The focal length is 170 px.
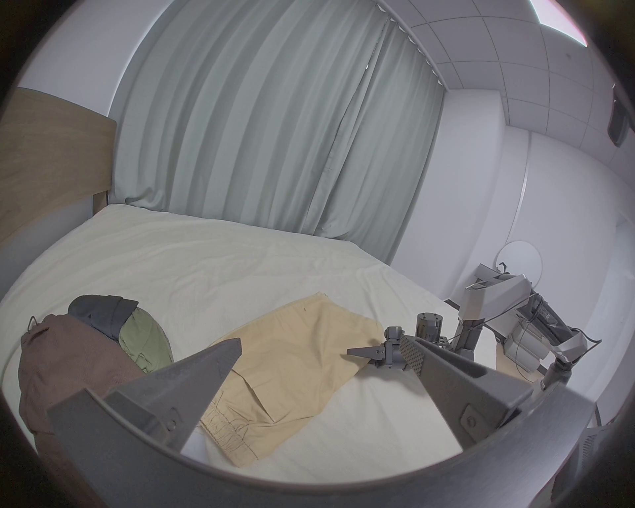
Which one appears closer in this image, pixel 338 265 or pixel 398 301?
pixel 398 301

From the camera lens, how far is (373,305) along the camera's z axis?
63.3cm

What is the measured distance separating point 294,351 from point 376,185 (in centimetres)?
166.6

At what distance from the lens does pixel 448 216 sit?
5.554 ft

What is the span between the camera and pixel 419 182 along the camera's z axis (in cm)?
185.5

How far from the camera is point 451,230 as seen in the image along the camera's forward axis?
169.3 centimetres

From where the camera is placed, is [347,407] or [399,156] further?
[399,156]

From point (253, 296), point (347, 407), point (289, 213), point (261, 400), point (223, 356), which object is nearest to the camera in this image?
point (223, 356)

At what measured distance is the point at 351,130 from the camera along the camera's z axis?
1137mm

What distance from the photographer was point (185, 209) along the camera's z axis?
2.917 ft

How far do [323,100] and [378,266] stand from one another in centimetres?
129.2

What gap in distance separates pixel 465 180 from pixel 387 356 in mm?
2266

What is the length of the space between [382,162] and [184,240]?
5.455ft

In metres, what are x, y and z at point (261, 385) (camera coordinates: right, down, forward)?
(-0.081, 0.188, 0.202)

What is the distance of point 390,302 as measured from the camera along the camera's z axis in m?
0.70

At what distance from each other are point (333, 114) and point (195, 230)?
4.014 feet

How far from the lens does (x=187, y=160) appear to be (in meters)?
0.77

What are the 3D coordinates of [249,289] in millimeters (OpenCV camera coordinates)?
(-198, 102, 479)

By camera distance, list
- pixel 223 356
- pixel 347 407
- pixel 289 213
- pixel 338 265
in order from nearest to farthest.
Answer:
pixel 223 356 → pixel 347 407 → pixel 338 265 → pixel 289 213

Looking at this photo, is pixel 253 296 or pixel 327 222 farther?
pixel 327 222

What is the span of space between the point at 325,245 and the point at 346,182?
1.910 ft

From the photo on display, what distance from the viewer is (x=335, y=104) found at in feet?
3.38

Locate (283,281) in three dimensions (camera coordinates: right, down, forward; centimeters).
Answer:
(-11.8, 9.5, 59.4)
